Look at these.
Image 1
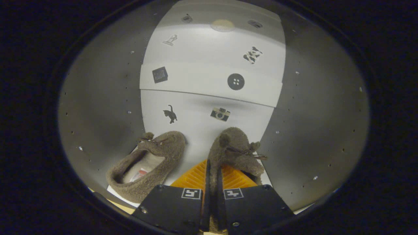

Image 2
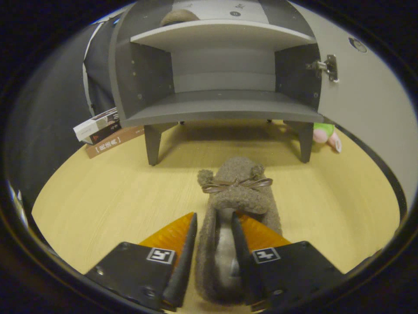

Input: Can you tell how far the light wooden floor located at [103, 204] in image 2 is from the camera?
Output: About 19.7 centimeters from the camera.
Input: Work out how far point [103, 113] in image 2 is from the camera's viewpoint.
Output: About 43.4 centimeters.
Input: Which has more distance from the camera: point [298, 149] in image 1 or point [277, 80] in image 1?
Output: The more distant is point [277, 80] in image 1.
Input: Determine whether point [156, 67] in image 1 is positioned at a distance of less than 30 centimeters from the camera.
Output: Yes
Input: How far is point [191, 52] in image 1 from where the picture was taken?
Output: It's about 16.8 centimeters away.
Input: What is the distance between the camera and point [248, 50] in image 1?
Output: About 16.5 centimeters.
